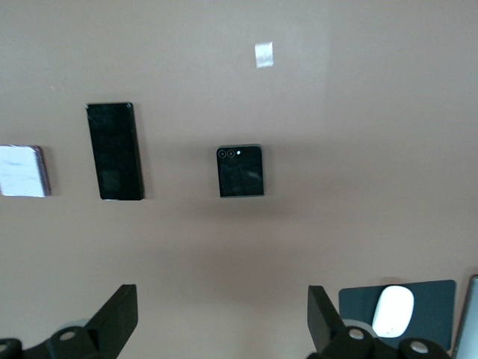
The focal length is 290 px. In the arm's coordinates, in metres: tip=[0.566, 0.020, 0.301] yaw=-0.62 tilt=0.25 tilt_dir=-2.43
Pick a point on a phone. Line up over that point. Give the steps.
Phone: pixel (112, 123)
Spot straight below the gripper: (245, 158)
Error right in the image ≈ -0.208 m
Error up in the image ≈ 0.058 m
Image right, in the arm's axes = (cos(yaw), sin(yaw)) = (cos(-0.62), sin(-0.62)) = (0.814, -0.581)
Image up, in the arm's axes = (-sin(yaw), cos(yaw)) = (0.581, 0.814)
Move = error right × image right + error up × image up = -0.208 × (0.814, -0.581) + 0.058 × (0.581, 0.814) = (-0.136, 0.168) m
Goal = tip + move = (0.566, 0.020) + (-0.136, 0.168) = (0.430, 0.188) m
Length of the move = √((-0.136)² + 0.168²) = 0.216 m
Lined up to begin with (within 0.02 m)? 0.216 ≥ 0.02, so no
